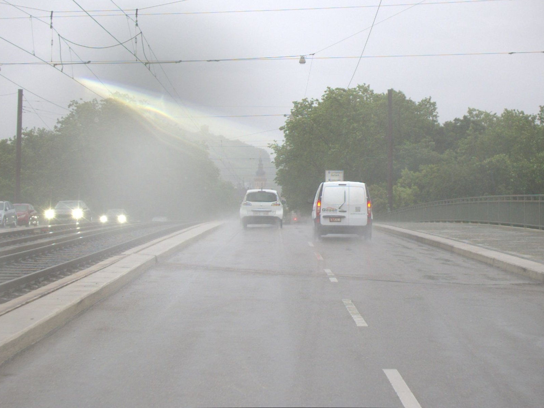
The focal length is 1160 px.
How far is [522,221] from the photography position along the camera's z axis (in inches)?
1733

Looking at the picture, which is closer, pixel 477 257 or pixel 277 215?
pixel 477 257

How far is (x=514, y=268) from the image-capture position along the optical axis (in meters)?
21.6

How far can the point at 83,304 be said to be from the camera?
44.1 ft

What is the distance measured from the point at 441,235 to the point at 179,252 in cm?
1204

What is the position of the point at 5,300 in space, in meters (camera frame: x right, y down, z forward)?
(-3.41, 1.22, 14.96)

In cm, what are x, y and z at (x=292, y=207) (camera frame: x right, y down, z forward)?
(84, 16, 4797)

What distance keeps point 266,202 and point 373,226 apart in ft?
45.4

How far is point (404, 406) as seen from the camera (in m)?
8.26

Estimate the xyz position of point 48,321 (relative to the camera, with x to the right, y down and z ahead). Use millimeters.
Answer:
(-2216, 1160, 11583)

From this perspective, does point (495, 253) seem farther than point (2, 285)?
Yes

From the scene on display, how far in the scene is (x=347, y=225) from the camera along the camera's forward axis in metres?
34.0

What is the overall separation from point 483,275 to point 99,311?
28.6 feet

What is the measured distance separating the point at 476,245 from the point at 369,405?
20.4 m

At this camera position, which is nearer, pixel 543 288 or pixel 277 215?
pixel 543 288

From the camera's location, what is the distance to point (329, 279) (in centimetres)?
1937

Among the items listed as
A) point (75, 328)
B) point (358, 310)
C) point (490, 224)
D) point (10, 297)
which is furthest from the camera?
point (490, 224)

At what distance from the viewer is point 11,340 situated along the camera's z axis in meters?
10.3

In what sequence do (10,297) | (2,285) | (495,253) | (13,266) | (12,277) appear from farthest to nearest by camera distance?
(495,253) > (13,266) > (12,277) > (2,285) > (10,297)

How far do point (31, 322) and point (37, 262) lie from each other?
12021mm

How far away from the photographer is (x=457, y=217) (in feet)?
200

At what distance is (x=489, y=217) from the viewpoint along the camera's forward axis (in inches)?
2021

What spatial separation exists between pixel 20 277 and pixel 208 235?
1481 cm
